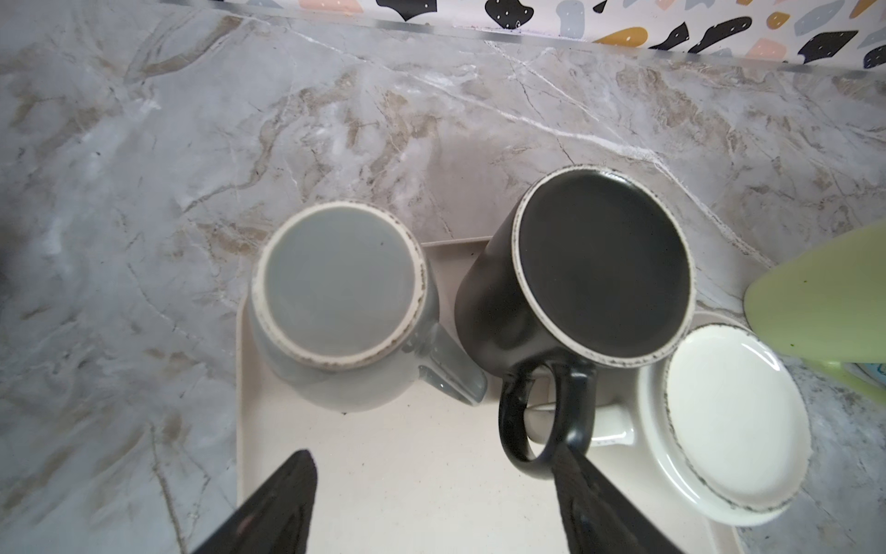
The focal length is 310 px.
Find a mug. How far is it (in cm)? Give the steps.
Location: (349, 333)
Endpoints: (270, 366), (435, 284)
Size in pixels = √((435 − 270)² + (366 − 284)²) = 184 px
Physical size ≈ 5.5 cm
Depth = focal length × physical size ÷ size in pixels = 310 × 5.5 ÷ 184 = 9.3 cm
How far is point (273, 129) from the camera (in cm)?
22.3
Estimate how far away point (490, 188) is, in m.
0.239
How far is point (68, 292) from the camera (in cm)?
17.4
